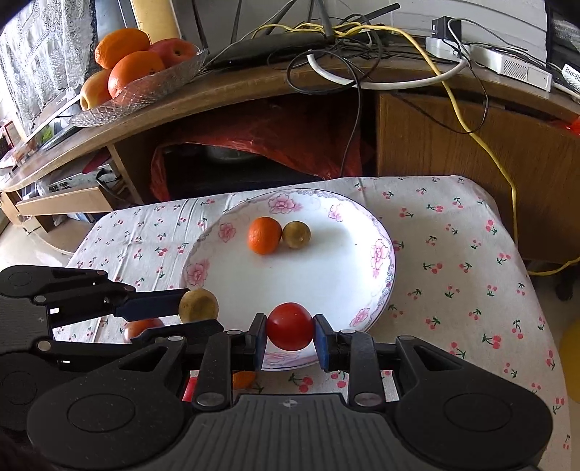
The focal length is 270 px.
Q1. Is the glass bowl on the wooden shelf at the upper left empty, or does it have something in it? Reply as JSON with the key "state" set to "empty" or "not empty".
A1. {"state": "not empty"}

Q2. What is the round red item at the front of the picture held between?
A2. The black gripper's fingers

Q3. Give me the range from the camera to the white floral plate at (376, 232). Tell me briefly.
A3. 22.1 cm.

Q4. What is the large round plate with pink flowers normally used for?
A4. It is normally used for serving or holding food.

